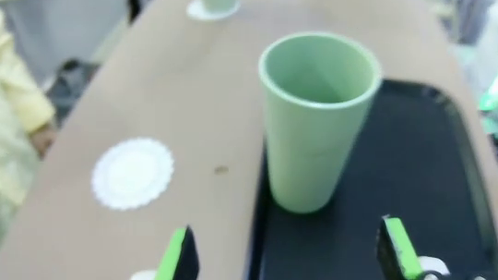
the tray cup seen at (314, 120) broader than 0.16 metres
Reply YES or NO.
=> NO
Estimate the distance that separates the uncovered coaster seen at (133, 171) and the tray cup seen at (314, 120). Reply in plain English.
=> Between the uncovered coaster seen at (133, 171) and the tray cup seen at (314, 120), the distance is 24.3 centimetres.
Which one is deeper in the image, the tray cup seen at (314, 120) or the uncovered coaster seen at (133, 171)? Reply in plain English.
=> Of the uncovered coaster seen at (133, 171) and the tray cup seen at (314, 120), the more distant from the viewpoint is the uncovered coaster.
